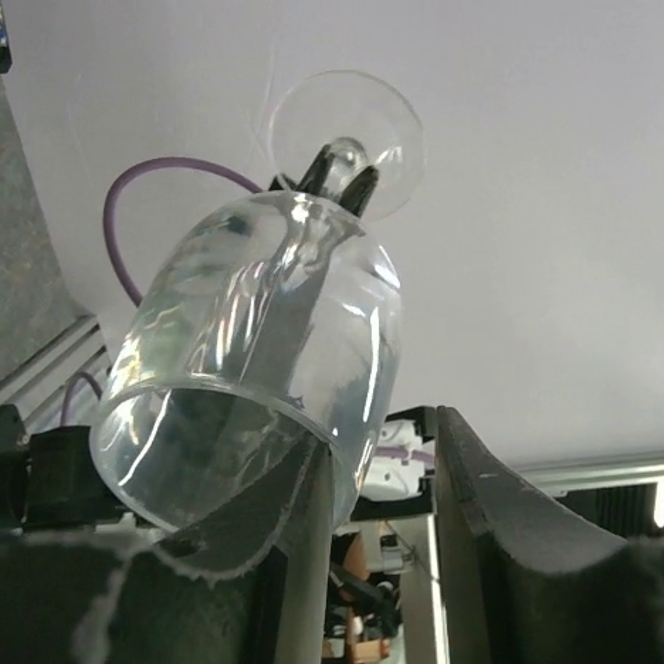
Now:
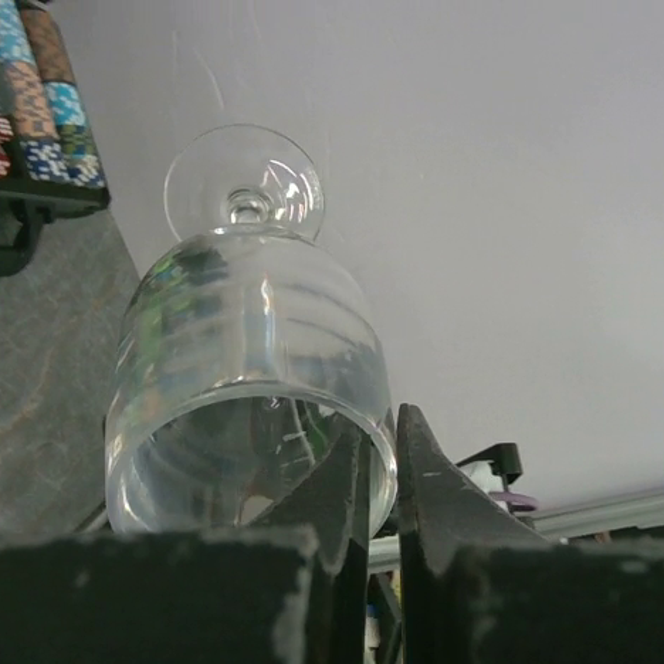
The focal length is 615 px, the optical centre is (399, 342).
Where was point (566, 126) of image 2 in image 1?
[517, 103]
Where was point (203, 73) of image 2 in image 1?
out of view
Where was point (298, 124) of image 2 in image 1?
[244, 32]
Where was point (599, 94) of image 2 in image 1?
[553, 79]
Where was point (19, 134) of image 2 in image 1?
out of view
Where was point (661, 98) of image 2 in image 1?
[607, 97]
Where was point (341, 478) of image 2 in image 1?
on the gripper
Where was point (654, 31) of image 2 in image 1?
[614, 31]
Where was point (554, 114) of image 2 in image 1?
[508, 88]
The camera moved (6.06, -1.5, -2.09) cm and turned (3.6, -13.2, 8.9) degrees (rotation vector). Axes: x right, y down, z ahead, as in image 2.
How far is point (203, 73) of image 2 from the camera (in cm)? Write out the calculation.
Match in image 1: out of view, so can't triangulate
Estimated depth: about 70.2 cm
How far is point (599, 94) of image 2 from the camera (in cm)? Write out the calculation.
Match in image 1: (553, 79)
Lens distortion: small
With the camera's turn undone = (553, 79) rotated by (-3.6, 13.2, -8.9) degrees = (665, 72)
Parallax in x = 665 - 599 = 66 px
Pixels from centre = 665 - 399 = 266 px
Depth = (focal length * move right - pixels from centre * move ahead) / parallax = (615 * 6.06 - 266 * (-2.09)) / 66 = (3726.9 - (-555.94)) / 66 = 4282.84 / 66 = 64.9 cm
